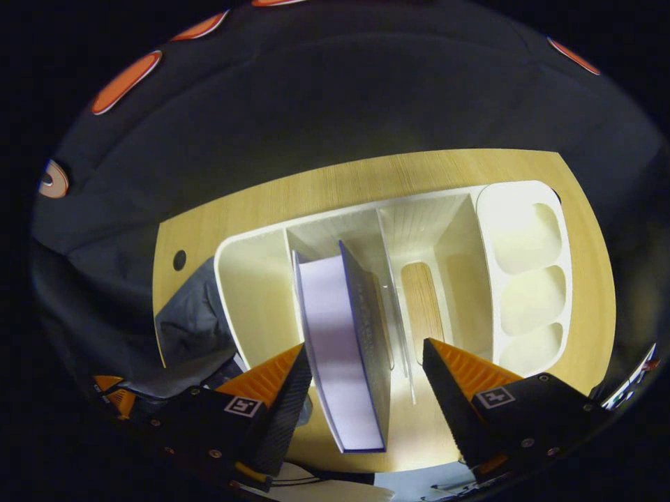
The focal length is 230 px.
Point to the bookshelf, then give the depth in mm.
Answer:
(250, 278), 259 mm

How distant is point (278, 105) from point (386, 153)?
242mm

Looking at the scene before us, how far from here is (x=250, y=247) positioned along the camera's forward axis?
22.1 cm

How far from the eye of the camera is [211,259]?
1.285ft

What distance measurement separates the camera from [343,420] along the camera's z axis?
0.093 m

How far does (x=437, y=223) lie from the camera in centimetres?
21.4

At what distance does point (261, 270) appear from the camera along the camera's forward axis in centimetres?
27.7

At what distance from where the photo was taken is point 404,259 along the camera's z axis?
1.061ft

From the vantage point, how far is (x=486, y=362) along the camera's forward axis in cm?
8.8

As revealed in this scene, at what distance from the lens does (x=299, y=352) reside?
0.134 meters

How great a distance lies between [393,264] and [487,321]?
0.181m

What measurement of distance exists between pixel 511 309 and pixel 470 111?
12.88 inches

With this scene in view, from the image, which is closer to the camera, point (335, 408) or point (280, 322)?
point (335, 408)

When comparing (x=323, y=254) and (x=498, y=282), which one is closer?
(x=498, y=282)

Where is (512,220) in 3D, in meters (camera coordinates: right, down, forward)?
(0.155, -0.032, 0.149)

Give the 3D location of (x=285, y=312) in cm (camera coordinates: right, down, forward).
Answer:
(-7.8, 10.6, 32.4)

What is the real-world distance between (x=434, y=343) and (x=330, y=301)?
78mm

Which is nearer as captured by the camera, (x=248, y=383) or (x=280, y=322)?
(x=248, y=383)
